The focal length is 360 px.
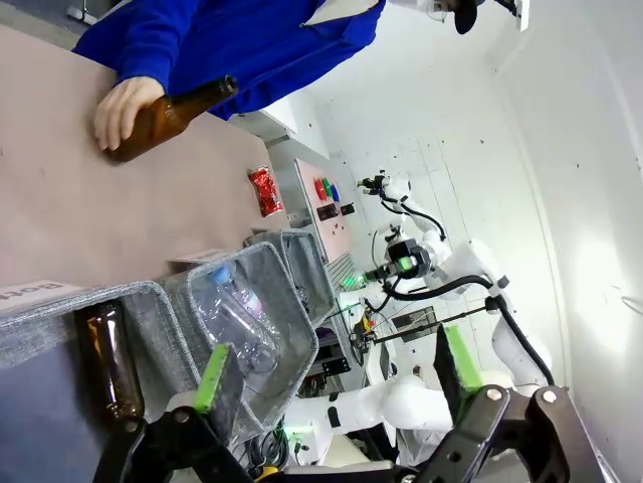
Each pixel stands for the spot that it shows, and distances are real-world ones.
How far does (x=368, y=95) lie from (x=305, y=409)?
2.925 meters

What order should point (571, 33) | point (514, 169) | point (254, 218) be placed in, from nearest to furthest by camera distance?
point (254, 218)
point (571, 33)
point (514, 169)

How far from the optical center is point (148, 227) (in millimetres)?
466

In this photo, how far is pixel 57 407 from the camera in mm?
242

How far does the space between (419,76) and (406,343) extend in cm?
243.0

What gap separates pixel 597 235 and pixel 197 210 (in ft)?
8.710

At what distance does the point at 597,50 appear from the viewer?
1373mm

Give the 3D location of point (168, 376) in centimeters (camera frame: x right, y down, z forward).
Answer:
(-16.4, 13.8, 34.9)

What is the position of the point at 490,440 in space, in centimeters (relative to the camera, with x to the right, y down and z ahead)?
(4.2, 4.8, 7.5)

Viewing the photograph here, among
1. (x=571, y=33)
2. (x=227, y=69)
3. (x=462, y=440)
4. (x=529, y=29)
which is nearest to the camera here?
(x=462, y=440)

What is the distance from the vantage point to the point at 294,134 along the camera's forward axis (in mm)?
1844

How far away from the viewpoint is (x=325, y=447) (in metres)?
0.948

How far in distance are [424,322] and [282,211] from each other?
193.2 centimetres

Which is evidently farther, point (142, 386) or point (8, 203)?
point (142, 386)

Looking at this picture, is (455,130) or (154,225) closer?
(154,225)

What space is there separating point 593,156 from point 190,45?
238.5cm

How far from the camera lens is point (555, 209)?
8.780ft

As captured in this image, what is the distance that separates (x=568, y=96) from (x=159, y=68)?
8.147ft

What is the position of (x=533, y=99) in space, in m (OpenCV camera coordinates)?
(1.667, -1.158, 2.358)

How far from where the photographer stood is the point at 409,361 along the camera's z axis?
3.150 metres

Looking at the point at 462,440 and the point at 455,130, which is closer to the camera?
the point at 462,440

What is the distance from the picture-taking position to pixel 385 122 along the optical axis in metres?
3.143

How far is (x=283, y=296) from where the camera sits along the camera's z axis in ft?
2.184
